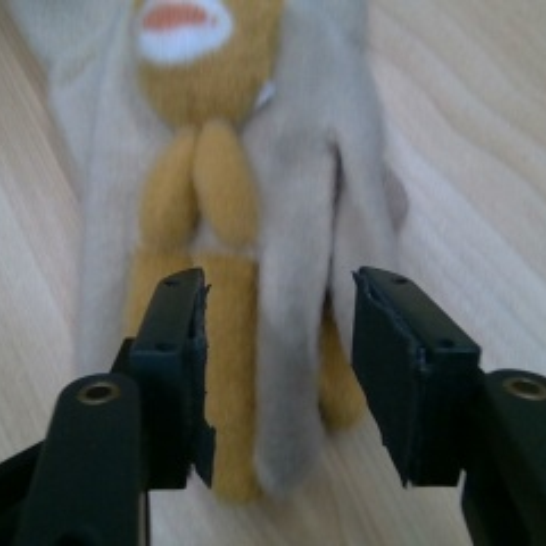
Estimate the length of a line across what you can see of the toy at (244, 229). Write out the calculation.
True size: about 10.2 cm
Endpoints: (83, 259), (401, 200)
Size in pixels = sqrt((401 - 83)^2 + (259 - 200)^2) = 323 px
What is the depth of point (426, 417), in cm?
7.2
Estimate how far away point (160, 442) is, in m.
0.073
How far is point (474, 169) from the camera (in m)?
0.163
